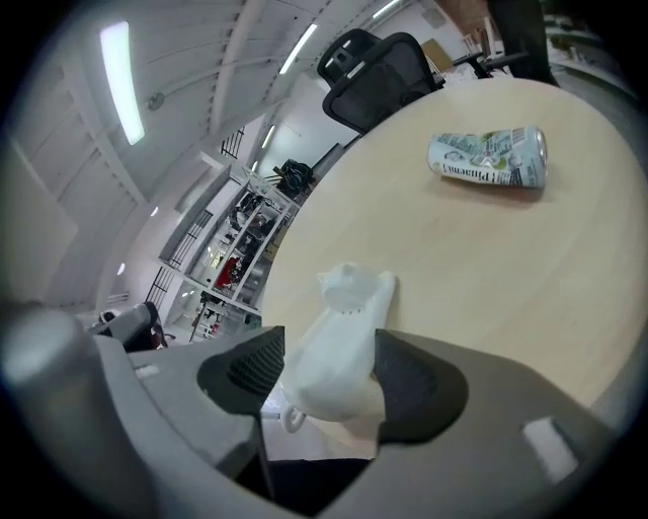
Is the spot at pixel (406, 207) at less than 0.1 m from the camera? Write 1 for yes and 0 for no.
0
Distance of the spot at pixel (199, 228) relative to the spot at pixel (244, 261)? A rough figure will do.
5.7 m.
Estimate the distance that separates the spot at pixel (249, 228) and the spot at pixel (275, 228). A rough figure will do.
0.4 m.
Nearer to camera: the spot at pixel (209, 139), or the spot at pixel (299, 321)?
The spot at pixel (299, 321).
